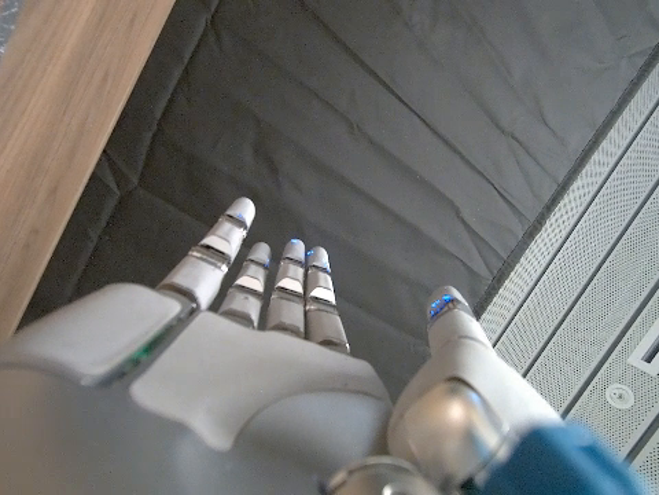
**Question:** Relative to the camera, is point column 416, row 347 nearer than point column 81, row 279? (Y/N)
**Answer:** N

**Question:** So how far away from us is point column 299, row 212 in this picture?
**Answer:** 594 mm

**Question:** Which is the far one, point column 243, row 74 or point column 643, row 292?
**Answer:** point column 643, row 292

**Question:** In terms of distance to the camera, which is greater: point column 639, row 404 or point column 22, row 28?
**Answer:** point column 639, row 404

